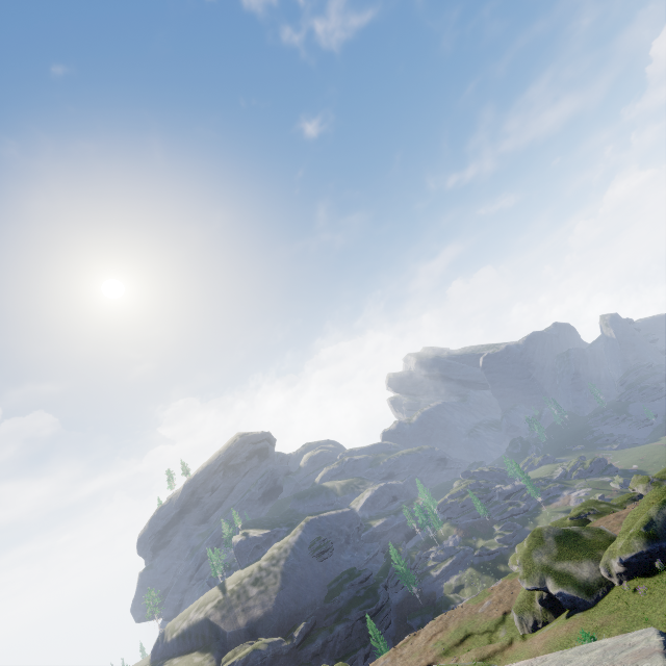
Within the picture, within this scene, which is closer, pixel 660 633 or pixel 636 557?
pixel 660 633

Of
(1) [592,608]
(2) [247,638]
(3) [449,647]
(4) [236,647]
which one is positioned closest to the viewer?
(1) [592,608]

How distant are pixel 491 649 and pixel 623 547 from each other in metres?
15.1

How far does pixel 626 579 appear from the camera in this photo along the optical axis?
1029 inches

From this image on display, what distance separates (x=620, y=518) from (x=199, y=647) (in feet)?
305

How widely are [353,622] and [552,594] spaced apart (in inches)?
2749

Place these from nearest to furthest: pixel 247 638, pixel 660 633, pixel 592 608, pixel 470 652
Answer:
pixel 660 633, pixel 592 608, pixel 470 652, pixel 247 638

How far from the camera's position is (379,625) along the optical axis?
79812 millimetres

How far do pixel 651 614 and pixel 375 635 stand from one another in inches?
2582

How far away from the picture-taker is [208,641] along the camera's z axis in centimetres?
7950

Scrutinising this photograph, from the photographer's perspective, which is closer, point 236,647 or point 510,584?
point 510,584

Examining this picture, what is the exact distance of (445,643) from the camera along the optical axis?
38812 mm

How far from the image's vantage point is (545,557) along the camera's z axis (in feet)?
102

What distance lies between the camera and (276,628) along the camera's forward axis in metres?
77.9

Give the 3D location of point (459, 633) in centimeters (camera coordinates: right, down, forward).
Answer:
(1495, 3550, 3938)

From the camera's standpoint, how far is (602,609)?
25.5 metres

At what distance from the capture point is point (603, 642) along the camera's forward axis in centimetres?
184

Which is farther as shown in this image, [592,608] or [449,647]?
[449,647]

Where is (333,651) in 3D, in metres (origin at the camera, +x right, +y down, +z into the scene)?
(0.12, 70.88, 74.00)

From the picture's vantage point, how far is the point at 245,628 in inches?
3083

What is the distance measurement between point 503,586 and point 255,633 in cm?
6376

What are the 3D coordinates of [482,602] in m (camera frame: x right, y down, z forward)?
(19.18, 34.56, 42.78)

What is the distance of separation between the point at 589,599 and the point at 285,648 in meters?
70.8
